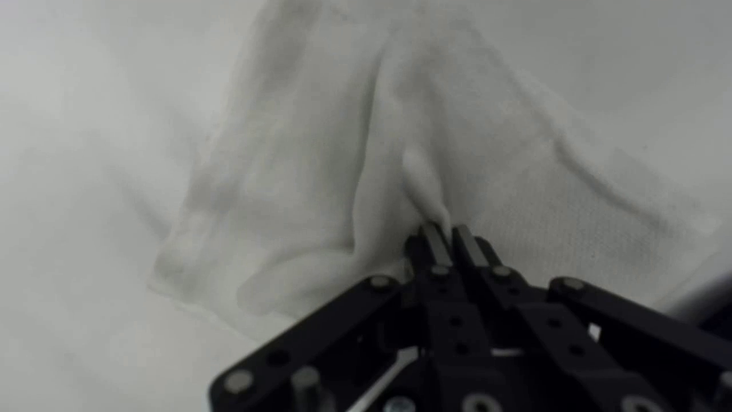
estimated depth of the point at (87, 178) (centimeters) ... 17.7
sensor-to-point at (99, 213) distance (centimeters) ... 18.2
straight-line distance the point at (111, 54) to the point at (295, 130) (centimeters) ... 7.3
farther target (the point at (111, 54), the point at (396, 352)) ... point at (111, 54)
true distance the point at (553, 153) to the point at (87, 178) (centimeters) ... 19.1
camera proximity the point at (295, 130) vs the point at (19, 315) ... point at (295, 130)
